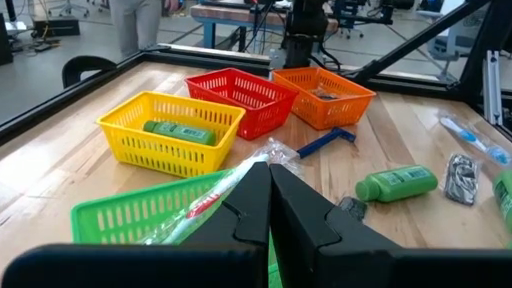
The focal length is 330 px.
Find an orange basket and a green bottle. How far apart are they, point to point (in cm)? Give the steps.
Orange basket: pixel (326, 114), depth ≈ 49.9 cm
Green bottle: pixel (390, 185), depth ≈ 36.0 cm
Offset across the image ≈ 9.2 cm
Depth offset = 49.9 − 36.0 = 13.9 cm
Straight-line distance = √(offset across the image² + depth offset²) = √(9.2² + 13.9²) = 16.7 cm
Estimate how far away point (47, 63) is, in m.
3.209
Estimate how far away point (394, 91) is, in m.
0.714
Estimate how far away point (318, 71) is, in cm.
63.2
